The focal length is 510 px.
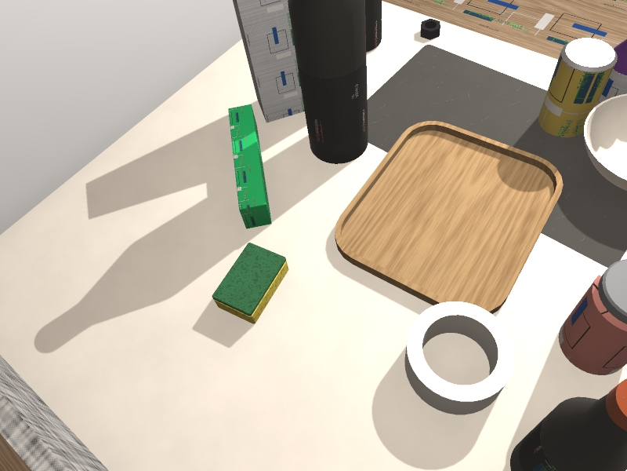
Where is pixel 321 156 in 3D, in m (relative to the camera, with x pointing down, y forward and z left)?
(-0.115, 0.749, -0.012)

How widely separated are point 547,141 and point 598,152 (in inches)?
2.65

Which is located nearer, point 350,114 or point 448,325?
point 448,325

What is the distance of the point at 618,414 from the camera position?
0.32 m

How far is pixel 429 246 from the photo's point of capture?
2.139ft

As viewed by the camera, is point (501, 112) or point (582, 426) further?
point (501, 112)

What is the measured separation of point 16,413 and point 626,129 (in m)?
0.81

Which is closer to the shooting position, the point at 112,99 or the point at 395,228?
the point at 395,228

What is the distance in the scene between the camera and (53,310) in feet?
2.17

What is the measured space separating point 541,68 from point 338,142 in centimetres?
37.1

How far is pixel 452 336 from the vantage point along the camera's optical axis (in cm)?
58.7

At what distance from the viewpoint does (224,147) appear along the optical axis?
0.79m

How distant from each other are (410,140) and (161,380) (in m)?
0.47

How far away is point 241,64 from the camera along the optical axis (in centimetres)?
90.2

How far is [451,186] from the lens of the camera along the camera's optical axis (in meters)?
0.70

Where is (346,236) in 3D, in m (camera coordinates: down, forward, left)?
(0.002, 0.674, -0.043)

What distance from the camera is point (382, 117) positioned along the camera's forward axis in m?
0.79
